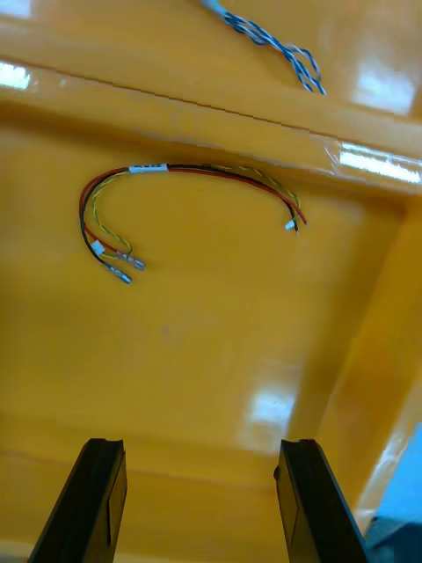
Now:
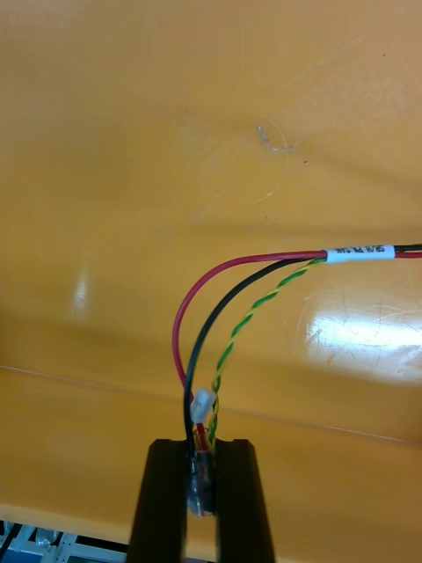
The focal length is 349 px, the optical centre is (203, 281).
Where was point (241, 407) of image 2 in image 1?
[156, 473]
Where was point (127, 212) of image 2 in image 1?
[93, 361]
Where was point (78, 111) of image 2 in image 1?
[74, 316]
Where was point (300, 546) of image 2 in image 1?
[182, 553]
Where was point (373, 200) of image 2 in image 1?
[215, 359]
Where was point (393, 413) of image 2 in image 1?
[246, 472]
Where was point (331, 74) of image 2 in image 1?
[189, 310]
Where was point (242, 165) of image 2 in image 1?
[152, 342]
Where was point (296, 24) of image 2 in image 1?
[173, 292]
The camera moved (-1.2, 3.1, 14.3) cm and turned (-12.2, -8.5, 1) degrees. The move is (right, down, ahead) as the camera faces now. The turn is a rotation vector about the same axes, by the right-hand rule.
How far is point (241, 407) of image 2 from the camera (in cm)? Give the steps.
Match in image 1: (156, 473)
Lens distortion: small
With the camera's turn undone = (156, 473) rotated by (12.2, 8.5, -1) degrees = (212, 384)
Shift in x = 212 - 241 = -29 px
Pixels from centre = 212 - 203 = 9 px
Depth = (focal length · move right - pixels from centre · move ahead) / shift = (349 · (-1.2) - 9 · 14.3) / (-29) = (-418.8 - 128.7) / (-29) = -547.5 / (-29) = 18.9 cm
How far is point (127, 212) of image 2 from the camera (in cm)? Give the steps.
Match in image 1: (93, 361)
Lens distortion: small
With the camera's turn undone = (93, 361) rotated by (12.2, 8.5, -1) degrees = (151, 285)
Shift in y = 285 - 212 = 73 px
Pixels from centre = 285 - 281 = 4 px
Depth = (focal length · move down - pixels from centre · move ahead) / shift = (349 · 3.1 - 4 · 14.3) / 73 = (1081.9 - 57.2) / 73 = 1024.7 / 73 = 14.0 cm
